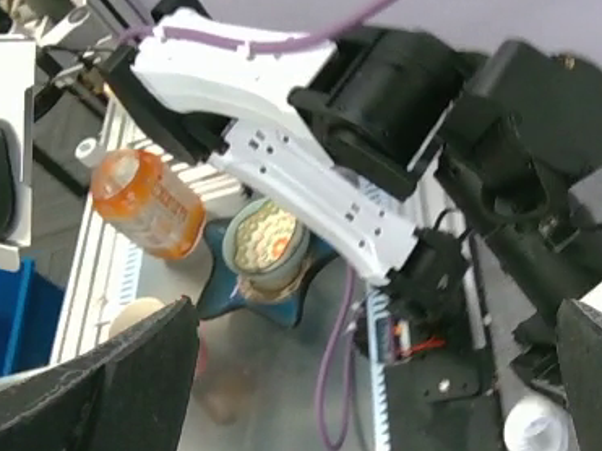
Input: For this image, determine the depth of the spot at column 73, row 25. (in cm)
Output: 73.8 centimeters
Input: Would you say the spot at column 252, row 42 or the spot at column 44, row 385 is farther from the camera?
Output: The spot at column 252, row 42
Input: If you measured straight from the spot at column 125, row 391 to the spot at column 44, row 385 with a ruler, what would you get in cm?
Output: 1.5 centimeters
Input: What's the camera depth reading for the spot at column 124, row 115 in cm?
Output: 113.3 centimeters
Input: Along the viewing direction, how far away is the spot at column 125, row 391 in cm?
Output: 11.2 centimeters
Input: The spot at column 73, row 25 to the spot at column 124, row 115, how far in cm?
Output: 40.0 centimeters
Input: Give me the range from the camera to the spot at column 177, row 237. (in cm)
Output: 87.7 centimeters
